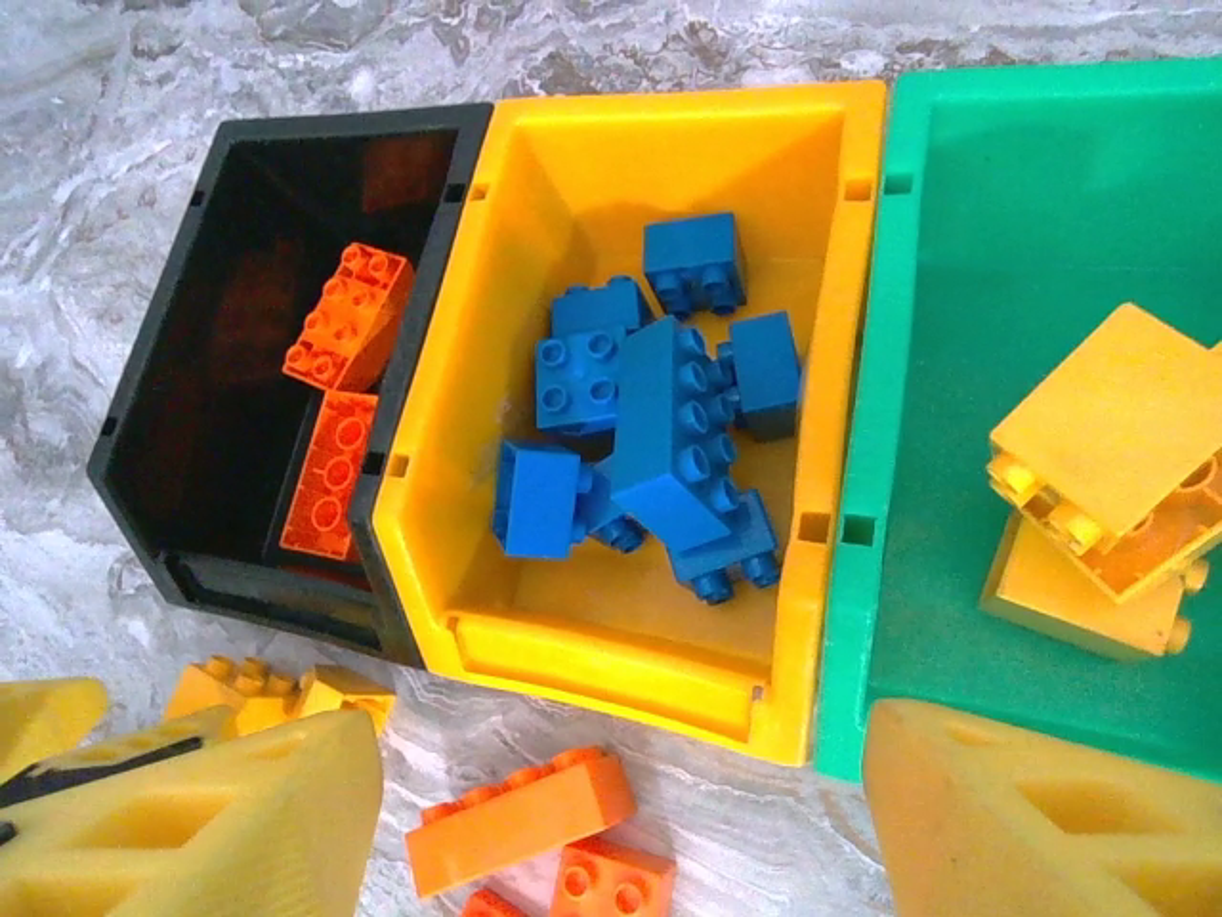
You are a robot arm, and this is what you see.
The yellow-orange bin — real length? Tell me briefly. close to 180 mm
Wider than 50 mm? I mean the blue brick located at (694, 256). no
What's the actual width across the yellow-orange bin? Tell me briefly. 119 mm, roughly.
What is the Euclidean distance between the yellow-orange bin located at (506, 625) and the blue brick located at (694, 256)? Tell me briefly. Best guess: 134 mm.
